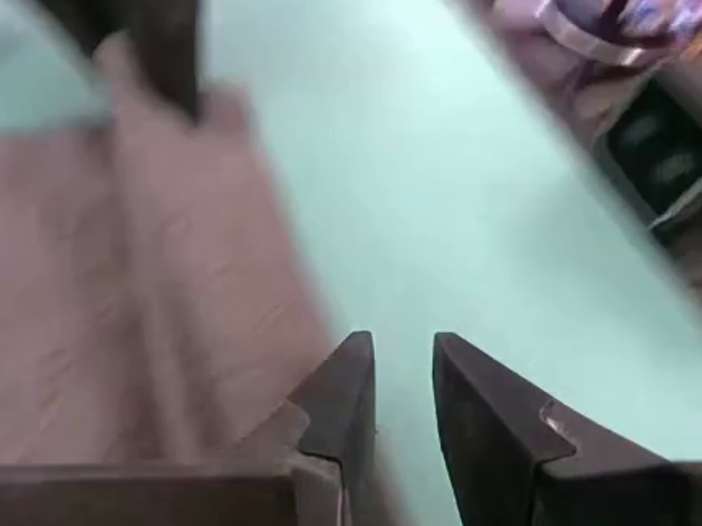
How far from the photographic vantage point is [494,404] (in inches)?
2.86

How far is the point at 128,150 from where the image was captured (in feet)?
0.602

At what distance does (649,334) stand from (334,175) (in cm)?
12.2

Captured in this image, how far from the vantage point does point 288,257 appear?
0.562 ft

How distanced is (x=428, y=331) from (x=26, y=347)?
0.116m

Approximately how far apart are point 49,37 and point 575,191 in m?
0.229

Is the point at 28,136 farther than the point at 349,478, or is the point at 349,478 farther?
the point at 28,136

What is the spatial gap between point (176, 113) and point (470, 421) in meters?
0.162

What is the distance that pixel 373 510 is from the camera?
5.16 inches

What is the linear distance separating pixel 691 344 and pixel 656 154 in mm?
67

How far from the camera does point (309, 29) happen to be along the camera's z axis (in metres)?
0.252

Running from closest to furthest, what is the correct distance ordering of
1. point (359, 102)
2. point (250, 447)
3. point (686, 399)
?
point (250, 447)
point (686, 399)
point (359, 102)

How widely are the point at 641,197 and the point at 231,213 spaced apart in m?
0.149

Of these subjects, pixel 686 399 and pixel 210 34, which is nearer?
pixel 686 399

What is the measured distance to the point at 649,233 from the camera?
19.3cm

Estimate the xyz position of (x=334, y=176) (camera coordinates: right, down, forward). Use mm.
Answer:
(-6, -32, 197)

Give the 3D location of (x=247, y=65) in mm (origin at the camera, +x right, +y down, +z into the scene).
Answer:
(-45, -87, 230)

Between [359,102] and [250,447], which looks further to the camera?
[359,102]

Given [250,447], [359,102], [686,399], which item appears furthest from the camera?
[359,102]

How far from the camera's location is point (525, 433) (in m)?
0.064

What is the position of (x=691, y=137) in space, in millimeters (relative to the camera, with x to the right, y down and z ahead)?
(112, -41, 170)

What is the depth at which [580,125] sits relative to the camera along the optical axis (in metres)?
0.226

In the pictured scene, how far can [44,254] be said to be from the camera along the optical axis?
163 mm
